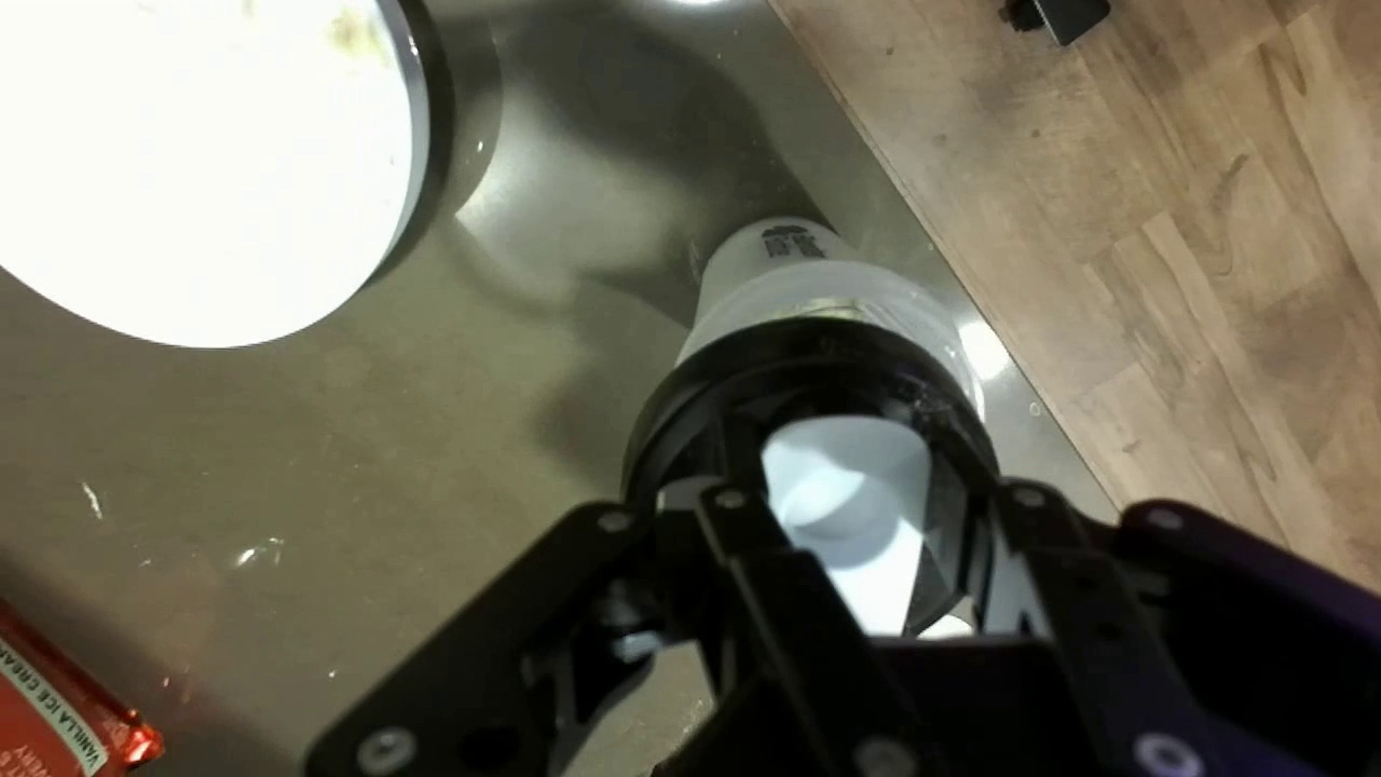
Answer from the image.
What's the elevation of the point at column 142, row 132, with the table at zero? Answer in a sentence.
Its height is 7.1 cm.
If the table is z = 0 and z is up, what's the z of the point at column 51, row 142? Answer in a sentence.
It's 7.3 cm up.
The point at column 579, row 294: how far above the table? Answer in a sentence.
Its height is 0.0 cm.
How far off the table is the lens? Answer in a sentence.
It's 33.3 cm up.
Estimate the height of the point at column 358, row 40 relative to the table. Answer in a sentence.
Its height is 6.8 cm.
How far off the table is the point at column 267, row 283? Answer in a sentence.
It's 7.0 cm up.
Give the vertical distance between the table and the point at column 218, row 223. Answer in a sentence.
It's 7.0 cm up.
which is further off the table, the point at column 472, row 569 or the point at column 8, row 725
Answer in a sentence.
The point at column 8, row 725 is higher.
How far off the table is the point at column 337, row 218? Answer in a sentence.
Its height is 6.9 cm.
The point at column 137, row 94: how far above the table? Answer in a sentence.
Its height is 7.1 cm.
